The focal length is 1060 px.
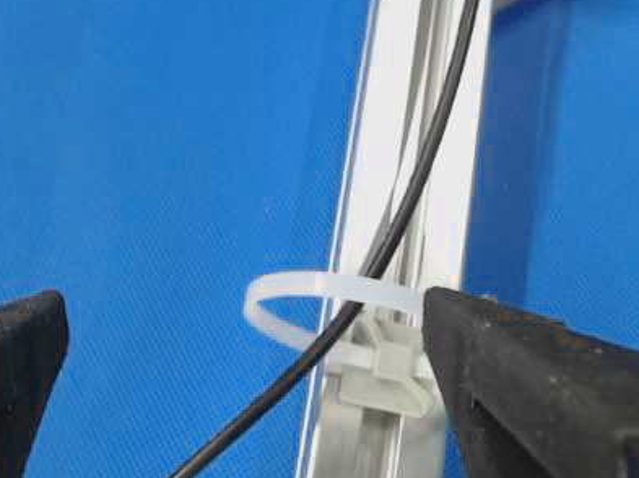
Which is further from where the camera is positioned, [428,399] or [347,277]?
[428,399]

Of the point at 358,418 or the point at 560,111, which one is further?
the point at 560,111

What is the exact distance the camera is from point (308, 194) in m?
0.275

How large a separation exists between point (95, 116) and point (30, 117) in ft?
0.056

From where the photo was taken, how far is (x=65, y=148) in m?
0.273

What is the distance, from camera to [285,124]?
0.928 ft

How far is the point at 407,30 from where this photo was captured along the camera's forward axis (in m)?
0.276

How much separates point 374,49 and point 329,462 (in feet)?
0.357

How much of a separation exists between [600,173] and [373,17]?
0.074m

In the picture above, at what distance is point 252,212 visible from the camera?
0.890ft

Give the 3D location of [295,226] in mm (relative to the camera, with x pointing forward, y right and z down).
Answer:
(271, -6, -3)

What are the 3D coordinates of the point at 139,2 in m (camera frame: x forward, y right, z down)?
(0.295, -0.050, -0.066)

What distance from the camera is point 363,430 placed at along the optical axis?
22.9cm

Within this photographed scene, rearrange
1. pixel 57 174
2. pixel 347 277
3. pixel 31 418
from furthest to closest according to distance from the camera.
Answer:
pixel 57 174
pixel 347 277
pixel 31 418

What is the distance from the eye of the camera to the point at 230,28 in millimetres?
294

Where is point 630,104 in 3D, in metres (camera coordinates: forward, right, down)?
(0.296, 0.085, -0.037)

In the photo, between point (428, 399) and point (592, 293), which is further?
point (592, 293)

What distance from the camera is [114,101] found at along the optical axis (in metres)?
0.280

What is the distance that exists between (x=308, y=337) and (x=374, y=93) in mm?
74

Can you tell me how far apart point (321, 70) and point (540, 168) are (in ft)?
0.212

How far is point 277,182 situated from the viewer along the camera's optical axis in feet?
0.904

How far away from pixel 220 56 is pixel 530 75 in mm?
86

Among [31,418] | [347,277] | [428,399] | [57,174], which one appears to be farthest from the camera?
[57,174]
